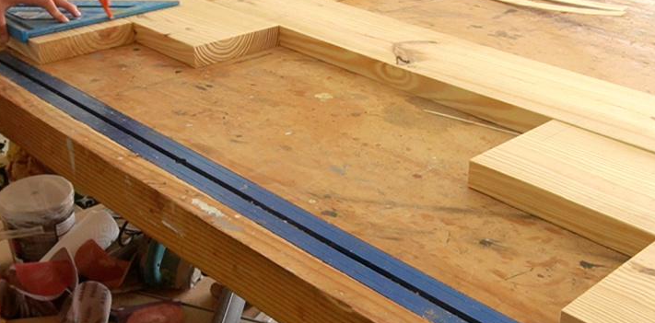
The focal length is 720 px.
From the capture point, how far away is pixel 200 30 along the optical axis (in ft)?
4.91

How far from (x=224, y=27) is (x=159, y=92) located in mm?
238

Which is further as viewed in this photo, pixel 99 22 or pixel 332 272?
pixel 99 22

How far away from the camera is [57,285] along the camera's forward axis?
2151 mm

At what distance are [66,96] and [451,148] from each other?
2.29 feet

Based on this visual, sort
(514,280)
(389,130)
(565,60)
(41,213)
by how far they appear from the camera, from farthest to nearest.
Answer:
(41,213), (565,60), (389,130), (514,280)

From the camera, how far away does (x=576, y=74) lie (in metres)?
1.31

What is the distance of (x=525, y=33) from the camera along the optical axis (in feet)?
5.33

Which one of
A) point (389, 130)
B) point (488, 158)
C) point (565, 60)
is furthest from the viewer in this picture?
point (565, 60)

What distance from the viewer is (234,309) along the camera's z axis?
1935mm

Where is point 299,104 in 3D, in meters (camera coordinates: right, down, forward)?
(-0.05, -0.10, 1.29)

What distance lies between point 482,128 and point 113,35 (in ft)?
2.61

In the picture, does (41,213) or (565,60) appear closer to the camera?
(565,60)

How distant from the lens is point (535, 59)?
1476 mm

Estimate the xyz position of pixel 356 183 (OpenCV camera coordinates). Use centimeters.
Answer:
(4, 3, 105)

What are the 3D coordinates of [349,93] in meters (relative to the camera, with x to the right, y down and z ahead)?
(0.04, -0.12, 1.34)

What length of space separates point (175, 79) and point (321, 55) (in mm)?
288

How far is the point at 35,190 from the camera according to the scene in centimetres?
238

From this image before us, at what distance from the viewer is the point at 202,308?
2.21 meters

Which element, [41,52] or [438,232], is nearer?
[438,232]

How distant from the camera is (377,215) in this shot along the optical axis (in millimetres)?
975

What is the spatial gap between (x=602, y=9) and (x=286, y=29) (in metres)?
0.82

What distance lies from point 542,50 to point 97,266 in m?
1.50
